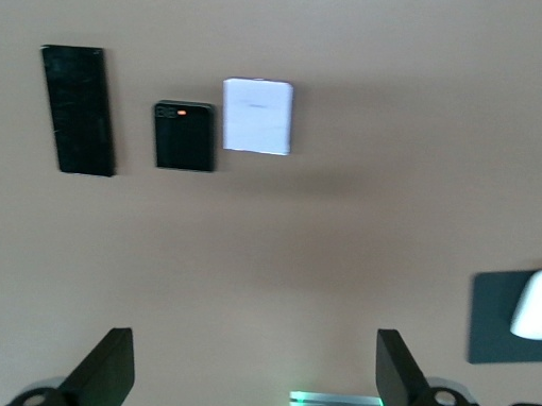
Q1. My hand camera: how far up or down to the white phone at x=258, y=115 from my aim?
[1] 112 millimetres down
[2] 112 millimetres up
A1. 2

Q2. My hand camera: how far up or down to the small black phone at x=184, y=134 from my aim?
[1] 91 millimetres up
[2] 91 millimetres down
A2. 1

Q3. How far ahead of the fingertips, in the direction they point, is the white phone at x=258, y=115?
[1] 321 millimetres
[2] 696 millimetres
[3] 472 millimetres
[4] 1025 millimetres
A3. 1

